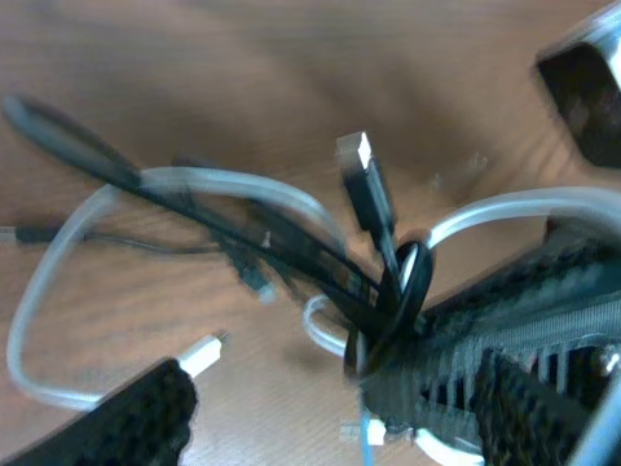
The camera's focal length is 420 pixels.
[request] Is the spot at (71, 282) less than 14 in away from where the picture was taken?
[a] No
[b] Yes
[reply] [b]
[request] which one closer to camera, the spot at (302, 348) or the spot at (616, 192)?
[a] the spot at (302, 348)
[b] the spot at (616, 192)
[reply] [a]
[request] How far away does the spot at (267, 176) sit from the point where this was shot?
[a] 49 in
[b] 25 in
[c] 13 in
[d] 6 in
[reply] [c]
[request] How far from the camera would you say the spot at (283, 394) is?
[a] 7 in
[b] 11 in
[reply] [b]
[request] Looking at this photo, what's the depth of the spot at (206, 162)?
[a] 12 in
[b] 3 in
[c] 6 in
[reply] [a]
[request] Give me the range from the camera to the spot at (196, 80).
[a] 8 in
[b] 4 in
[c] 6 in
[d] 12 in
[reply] [d]
